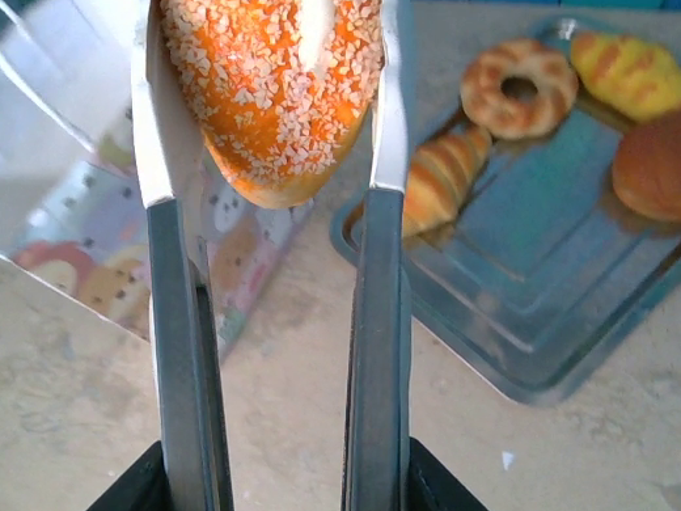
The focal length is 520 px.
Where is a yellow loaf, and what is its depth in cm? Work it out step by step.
Pixel: (631, 74)
Edges: (627, 118), (635, 36)
Apparent span = sqrt((635 - 627)**2 + (118 - 36)**2) = 82 px
Actual span ~ 7.3 cm
Distance = focal length * actual span / apparent span = 520 * 7.3 / 82 = 46.3 cm
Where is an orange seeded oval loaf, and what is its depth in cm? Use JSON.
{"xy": [273, 76], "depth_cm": 11.7}
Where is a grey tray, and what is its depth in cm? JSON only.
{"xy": [541, 279], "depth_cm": 44.2}
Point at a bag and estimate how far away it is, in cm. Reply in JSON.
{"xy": [56, 150], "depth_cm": 39.3}
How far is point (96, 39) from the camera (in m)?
0.38
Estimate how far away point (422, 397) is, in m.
0.43
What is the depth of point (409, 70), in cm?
10.5
